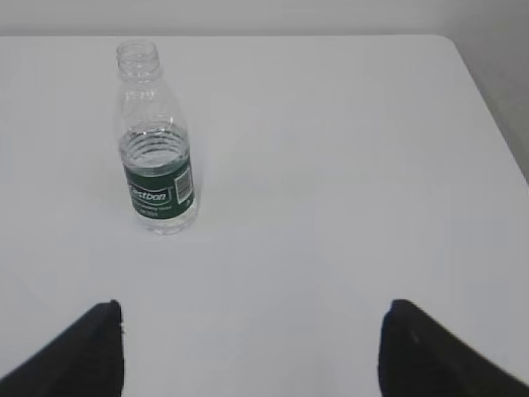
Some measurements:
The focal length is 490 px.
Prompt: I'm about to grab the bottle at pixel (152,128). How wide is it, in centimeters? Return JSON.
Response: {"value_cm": 5.6}

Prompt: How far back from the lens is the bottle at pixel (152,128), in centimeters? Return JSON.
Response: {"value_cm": 39.0}

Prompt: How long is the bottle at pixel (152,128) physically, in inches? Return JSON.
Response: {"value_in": 6.7}

